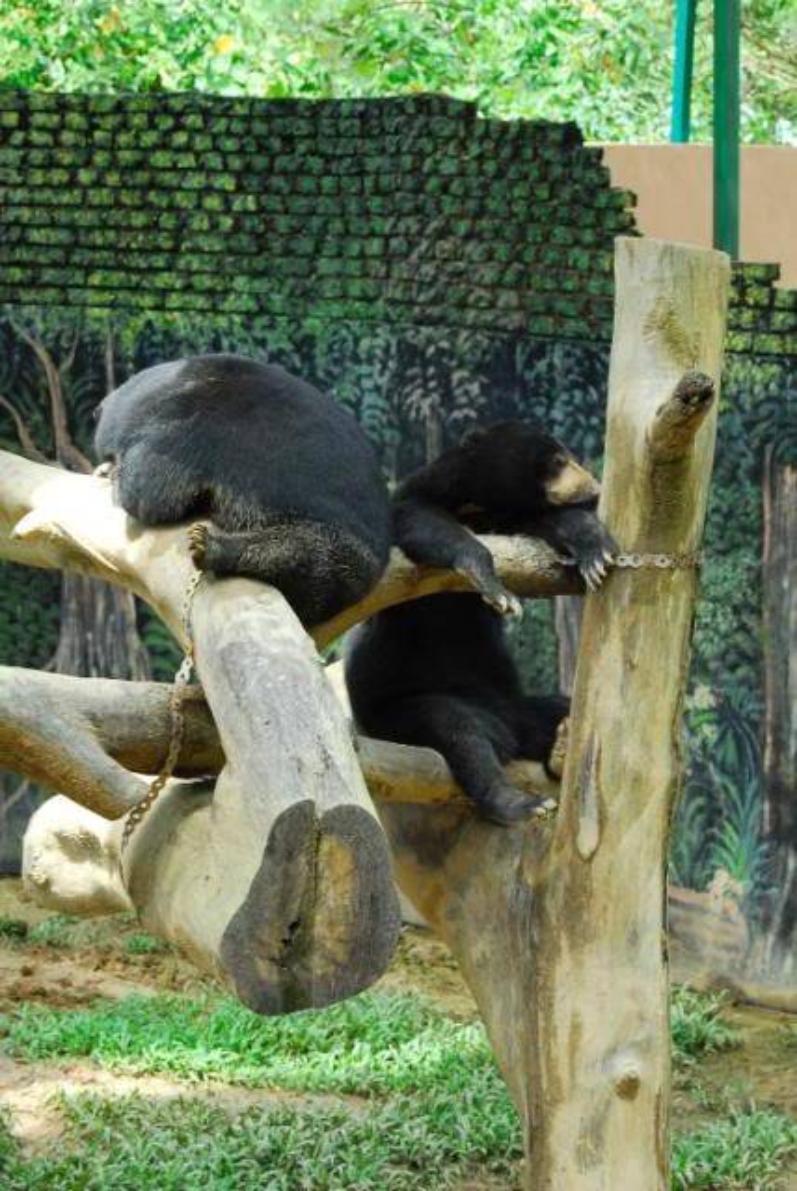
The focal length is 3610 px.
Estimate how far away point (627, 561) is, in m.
7.715
